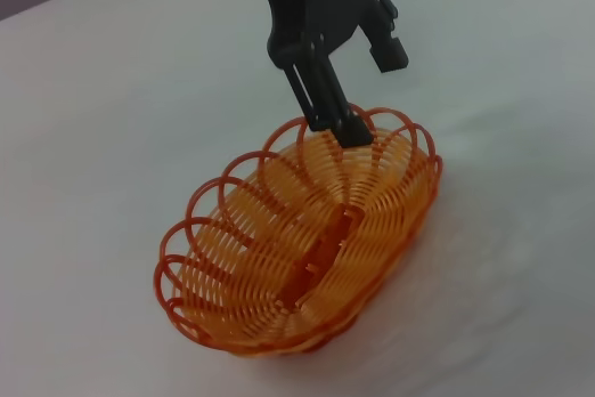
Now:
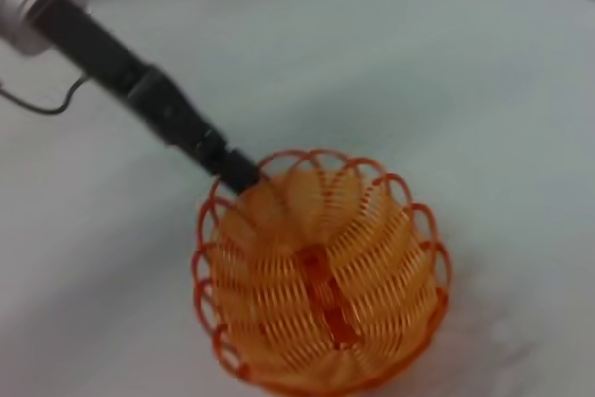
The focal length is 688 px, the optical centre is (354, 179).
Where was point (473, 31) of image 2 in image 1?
[516, 2]
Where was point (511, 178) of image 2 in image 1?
[558, 155]
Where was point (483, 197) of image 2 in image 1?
[529, 175]
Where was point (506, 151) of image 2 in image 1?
[552, 126]
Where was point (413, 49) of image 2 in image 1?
[452, 21]
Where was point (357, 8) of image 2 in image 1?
out of view
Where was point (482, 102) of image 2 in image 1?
[526, 75]
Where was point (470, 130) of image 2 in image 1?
[513, 105]
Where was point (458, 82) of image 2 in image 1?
[501, 55]
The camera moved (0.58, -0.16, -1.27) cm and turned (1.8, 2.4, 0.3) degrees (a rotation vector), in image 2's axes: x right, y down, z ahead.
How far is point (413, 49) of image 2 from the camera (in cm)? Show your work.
Same point in image 1: (452, 21)
Lens distortion: small
Without the rotation = (452, 21) rotated by (-1.8, -2.4, -0.3) degrees = (421, 44)
Parallax in x = 421 - 413 = 8 px, too small to triangulate
Depth: about 54.7 cm
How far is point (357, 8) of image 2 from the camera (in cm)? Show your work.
Same point in image 1: out of view, so can't triangulate
Depth: about 62.0 cm
